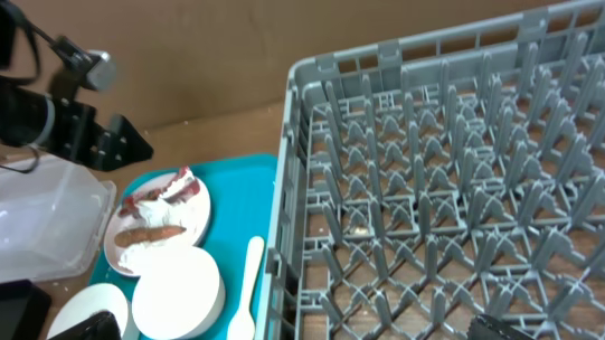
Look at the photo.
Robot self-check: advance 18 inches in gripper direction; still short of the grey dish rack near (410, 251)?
no
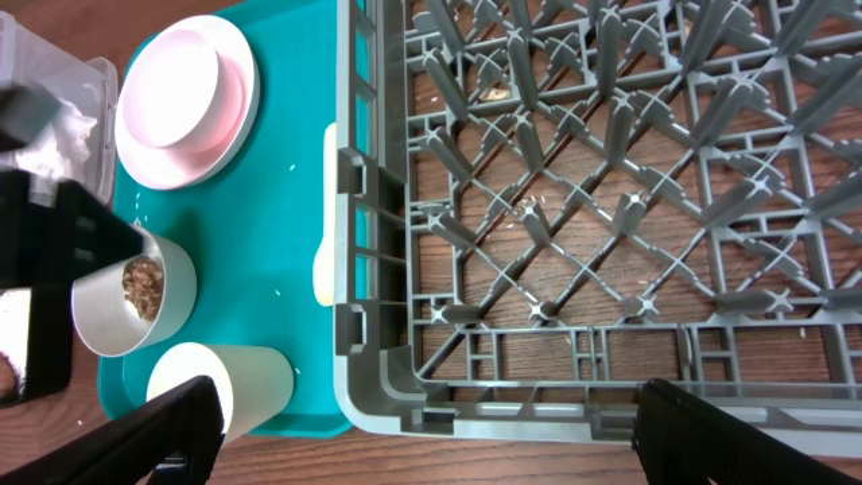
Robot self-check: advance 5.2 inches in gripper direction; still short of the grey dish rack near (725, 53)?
yes
